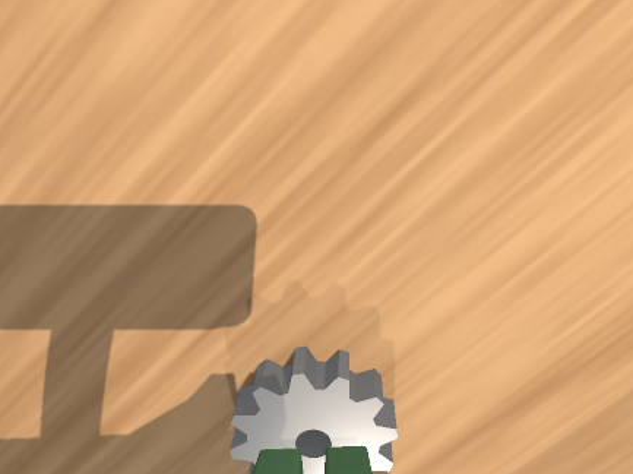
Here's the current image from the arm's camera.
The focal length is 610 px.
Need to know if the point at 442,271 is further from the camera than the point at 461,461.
no
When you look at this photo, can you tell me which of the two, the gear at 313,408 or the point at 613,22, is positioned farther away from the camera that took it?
the gear at 313,408
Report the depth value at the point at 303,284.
194 millimeters
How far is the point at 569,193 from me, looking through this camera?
179 millimeters
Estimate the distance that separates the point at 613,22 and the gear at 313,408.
142 millimeters
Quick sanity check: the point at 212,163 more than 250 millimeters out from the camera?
no
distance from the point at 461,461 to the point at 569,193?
106 millimeters
